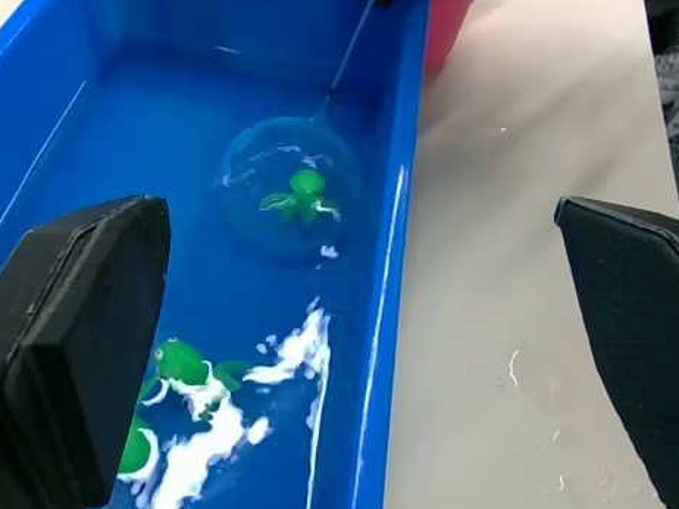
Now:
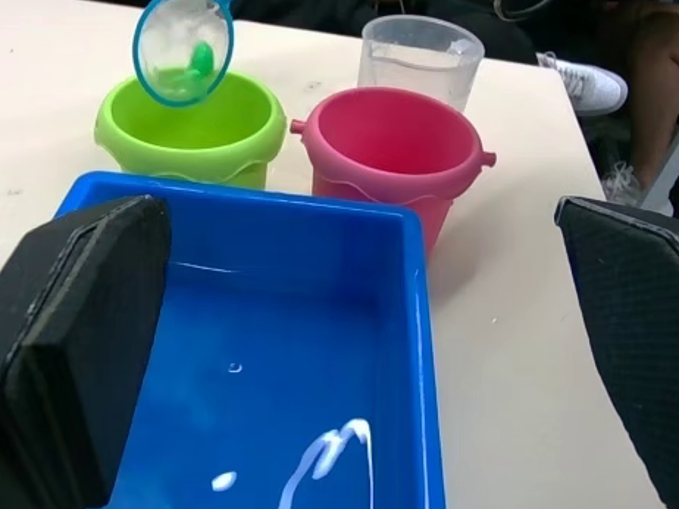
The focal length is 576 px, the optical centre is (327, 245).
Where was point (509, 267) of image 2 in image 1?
[527, 86]
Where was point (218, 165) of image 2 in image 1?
out of view
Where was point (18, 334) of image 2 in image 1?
on the gripper
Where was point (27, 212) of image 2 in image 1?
out of view
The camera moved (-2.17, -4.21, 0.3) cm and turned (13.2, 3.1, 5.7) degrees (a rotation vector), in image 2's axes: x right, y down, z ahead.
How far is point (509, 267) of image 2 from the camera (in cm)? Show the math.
In image 1: (527, 86)
Lens distortion: small
Corrected for the turn = (527, 86) rotated by (-13.2, -3.1, -5.7) degrees = (476, 207)
Disparity in y = 207 − 267 = -60 px
Pixels from centre = 207 − 245 = -38 px
Depth = (focal length × move down − pixels from centre × move ahead) / disparity = (576 × (-4.21) − (-38) × 0.3) / (-60) = (-2424.96 − (-11.4)) / (-60) = -2413.56 / (-60) = 40.2 cm
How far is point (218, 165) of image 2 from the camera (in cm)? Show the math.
In image 1: out of view, so can't triangulate
Estimated depth ≈ 32.8 cm
